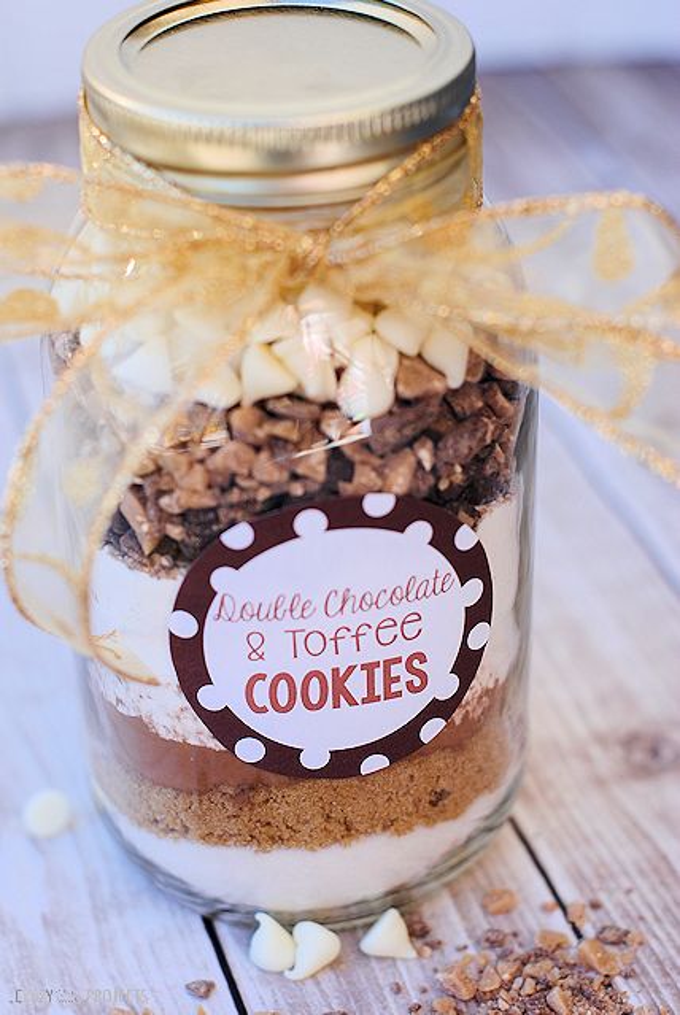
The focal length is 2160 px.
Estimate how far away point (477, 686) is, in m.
0.45
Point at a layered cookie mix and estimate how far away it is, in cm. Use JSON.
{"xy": [274, 472], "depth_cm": 41.1}
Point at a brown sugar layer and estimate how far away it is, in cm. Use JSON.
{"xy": [321, 798], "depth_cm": 44.8}
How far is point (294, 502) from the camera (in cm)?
41.3
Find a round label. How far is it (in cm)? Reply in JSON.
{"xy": [334, 634], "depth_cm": 42.7}
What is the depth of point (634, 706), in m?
0.52
